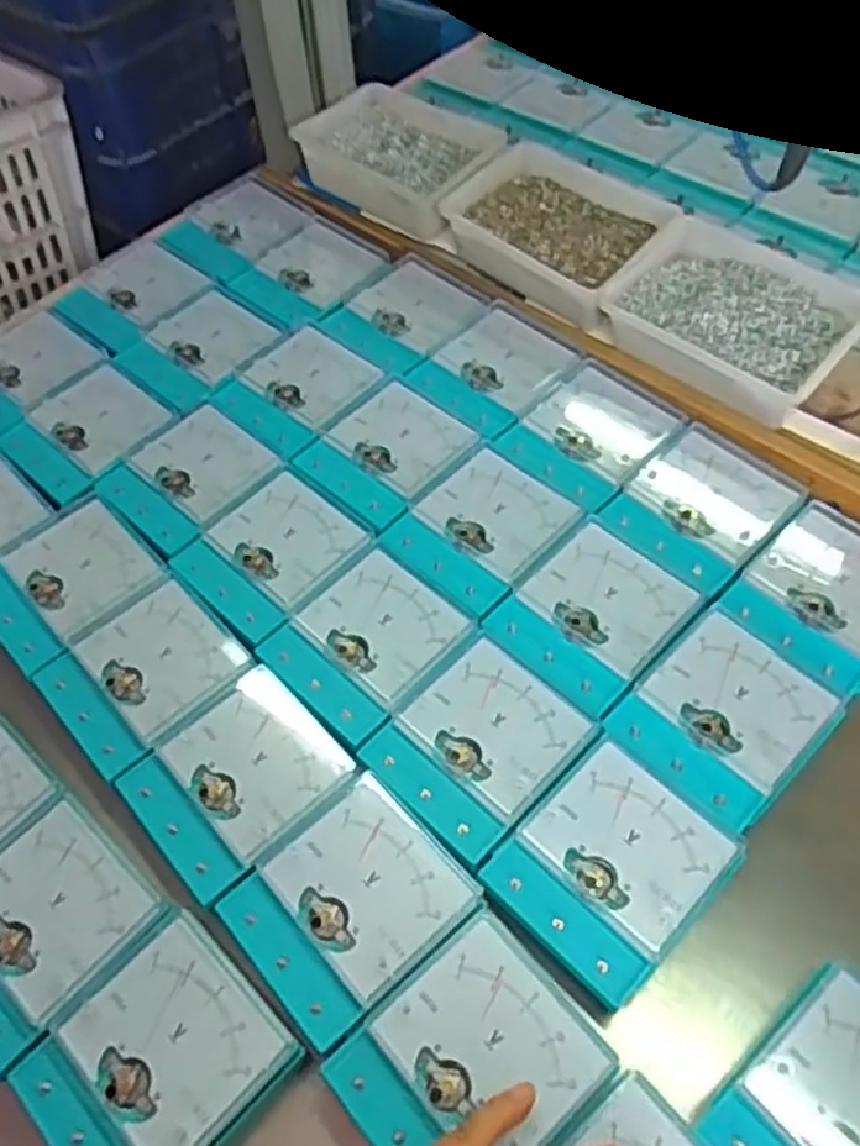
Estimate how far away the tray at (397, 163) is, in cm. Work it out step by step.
Edge pixels: (290, 130), (505, 145)
Real size ≈ 20.2 cm
Apparent size = √((505 − 290)² + (145 − 130)²) = 216 px
Focal length ≈ 900 px
Depth = focal length × real size / apparent size = 900 × 20.2 / 216 = 84.2 cm
